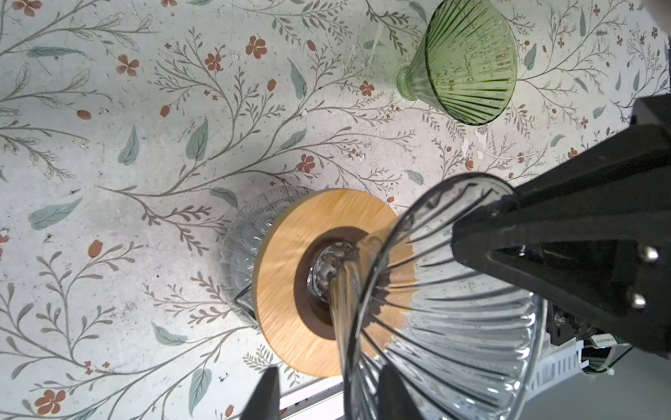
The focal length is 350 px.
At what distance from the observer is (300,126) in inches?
11.63

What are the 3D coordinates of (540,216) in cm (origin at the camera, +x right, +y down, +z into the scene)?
(7.6, 0.2, 13.2)

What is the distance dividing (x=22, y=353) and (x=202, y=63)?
217 millimetres

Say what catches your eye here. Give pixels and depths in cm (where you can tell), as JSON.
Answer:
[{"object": "green ribbed glass dripper", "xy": [464, 58]}, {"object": "round wooden collar", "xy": [287, 252], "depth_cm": 18.7}]

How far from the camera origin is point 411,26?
0.34 m

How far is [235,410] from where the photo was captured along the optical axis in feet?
0.96

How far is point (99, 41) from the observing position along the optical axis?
228mm

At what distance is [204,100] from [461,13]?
0.21 m

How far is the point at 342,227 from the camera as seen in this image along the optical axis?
0.20 metres

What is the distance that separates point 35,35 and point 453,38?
30.8 cm

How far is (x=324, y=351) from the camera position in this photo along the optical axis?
0.662 feet

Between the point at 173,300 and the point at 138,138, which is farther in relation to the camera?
the point at 173,300

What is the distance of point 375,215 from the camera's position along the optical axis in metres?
0.21

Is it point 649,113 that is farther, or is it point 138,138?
point 138,138

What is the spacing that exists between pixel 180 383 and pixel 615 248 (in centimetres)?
28.3

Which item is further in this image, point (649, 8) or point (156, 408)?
point (156, 408)

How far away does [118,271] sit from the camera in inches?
9.73

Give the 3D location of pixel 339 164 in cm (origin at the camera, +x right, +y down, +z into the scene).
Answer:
(0.3, -3.8, 31.5)
